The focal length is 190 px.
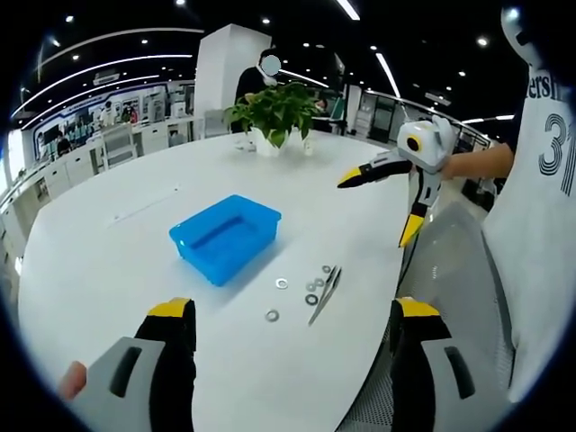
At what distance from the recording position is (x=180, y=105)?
262.3 cm

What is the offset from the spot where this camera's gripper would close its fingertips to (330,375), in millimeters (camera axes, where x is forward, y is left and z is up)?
(46, -43, -127)

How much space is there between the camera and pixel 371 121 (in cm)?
533.0

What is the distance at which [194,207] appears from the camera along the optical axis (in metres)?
0.419

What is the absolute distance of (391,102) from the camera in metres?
4.618

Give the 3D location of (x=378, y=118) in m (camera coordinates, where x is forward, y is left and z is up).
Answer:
(5.138, -2.845, 3.225)

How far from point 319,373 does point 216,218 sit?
0.316 meters

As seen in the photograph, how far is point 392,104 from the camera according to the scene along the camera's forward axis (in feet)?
15.217

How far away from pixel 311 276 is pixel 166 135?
2.765 metres

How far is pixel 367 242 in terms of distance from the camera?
38.1 centimetres

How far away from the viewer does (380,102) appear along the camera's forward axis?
4.815 m

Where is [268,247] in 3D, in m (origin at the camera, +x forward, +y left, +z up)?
(0.340, 0.041, -0.056)

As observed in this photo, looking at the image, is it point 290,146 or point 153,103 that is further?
point 153,103

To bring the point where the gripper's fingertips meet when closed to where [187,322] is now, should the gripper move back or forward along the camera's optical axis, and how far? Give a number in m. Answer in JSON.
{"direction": "back", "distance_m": 0.039}

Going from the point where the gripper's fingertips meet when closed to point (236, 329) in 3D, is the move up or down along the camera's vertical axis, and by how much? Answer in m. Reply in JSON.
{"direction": "down", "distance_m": 0.084}

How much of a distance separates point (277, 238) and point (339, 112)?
1.773 metres

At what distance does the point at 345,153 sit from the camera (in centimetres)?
107.0

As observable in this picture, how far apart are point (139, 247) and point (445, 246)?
597mm

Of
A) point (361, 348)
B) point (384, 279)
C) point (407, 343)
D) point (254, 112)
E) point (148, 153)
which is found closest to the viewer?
point (407, 343)

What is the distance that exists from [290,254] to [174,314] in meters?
0.264

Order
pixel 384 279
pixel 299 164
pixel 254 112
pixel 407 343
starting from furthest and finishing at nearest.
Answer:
pixel 299 164 → pixel 254 112 → pixel 384 279 → pixel 407 343

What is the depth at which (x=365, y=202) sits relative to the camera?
54.2 cm

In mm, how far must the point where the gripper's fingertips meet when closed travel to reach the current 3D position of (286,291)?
159

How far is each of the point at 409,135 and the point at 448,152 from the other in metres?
0.069

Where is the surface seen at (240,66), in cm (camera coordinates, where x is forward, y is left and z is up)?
(238.3, 85.7, 255.6)

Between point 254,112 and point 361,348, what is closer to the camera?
point 361,348

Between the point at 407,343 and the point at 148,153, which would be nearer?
the point at 407,343
